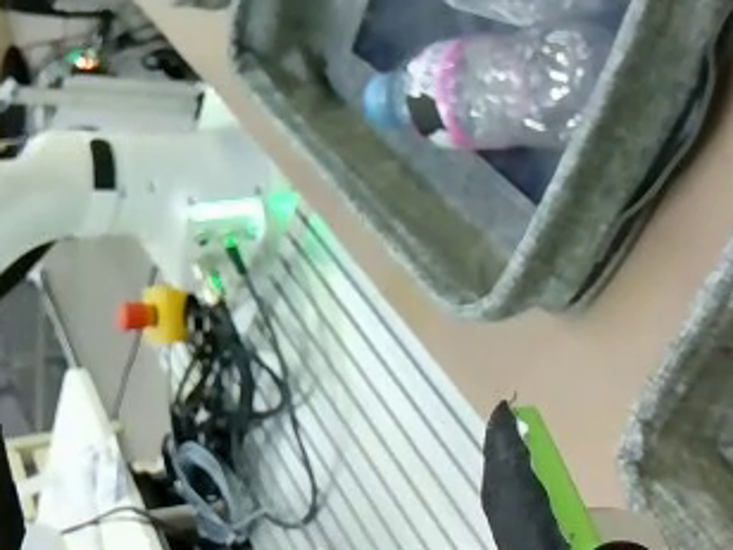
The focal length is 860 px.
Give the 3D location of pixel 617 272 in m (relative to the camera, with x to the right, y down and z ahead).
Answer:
(0.121, 0.000, 0.410)

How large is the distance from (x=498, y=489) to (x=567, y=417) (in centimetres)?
31.6

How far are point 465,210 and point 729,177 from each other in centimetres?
15.8

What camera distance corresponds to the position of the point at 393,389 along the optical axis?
30.75 inches

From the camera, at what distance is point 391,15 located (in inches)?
20.73

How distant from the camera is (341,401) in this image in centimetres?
84.2

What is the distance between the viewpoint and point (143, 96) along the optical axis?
2.515m

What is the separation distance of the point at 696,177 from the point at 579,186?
65 mm

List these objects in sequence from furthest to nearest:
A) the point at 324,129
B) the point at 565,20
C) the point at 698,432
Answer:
1. the point at 324,129
2. the point at 565,20
3. the point at 698,432

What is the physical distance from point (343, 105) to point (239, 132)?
0.418m

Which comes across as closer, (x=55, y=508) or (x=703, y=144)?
(x=703, y=144)

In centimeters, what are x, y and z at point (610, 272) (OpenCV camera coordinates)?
(11.8, 0.0, 41.1)

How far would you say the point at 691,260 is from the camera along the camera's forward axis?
376 mm

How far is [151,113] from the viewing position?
2.571 meters

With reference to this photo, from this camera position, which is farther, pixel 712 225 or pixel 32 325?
pixel 32 325

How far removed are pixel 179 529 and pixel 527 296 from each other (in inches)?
32.47

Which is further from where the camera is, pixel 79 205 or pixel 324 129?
pixel 79 205

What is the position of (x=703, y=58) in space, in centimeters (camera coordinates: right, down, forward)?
(14.2, -8.6, 33.8)

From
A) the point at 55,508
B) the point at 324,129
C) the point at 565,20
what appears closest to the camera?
the point at 565,20

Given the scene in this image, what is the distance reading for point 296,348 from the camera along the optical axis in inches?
35.62

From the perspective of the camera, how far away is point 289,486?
3.026 ft

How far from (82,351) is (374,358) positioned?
3.054 meters

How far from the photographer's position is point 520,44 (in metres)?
0.395
